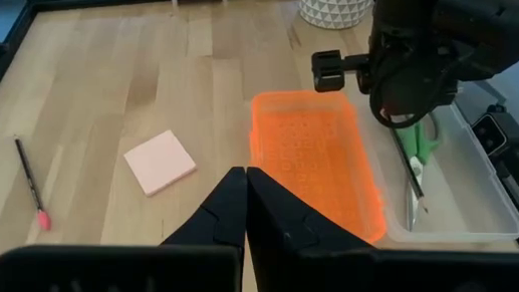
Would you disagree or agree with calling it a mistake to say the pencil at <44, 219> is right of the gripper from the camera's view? agree
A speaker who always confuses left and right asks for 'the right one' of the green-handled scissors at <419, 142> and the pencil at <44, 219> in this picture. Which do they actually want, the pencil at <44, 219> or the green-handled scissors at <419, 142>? the pencil
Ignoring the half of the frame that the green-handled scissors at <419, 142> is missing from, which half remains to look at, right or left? right
